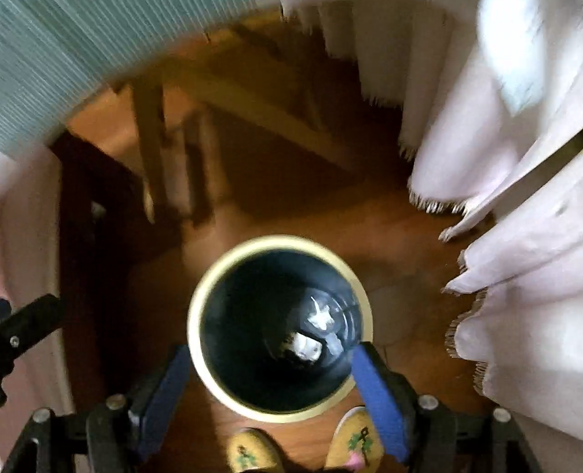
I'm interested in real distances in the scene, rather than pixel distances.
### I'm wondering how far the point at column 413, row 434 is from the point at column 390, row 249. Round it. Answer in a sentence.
The segment joining the point at column 390, row 249 and the point at column 413, row 434 has a length of 21 in.

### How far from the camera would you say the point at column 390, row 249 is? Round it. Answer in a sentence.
From where the picture was taken, the point at column 390, row 249 is about 22 in away.

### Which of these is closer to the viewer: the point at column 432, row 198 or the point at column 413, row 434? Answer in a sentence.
Comparing the point at column 432, row 198 and the point at column 413, row 434, the smaller distance from the camera belongs to the point at column 413, row 434.

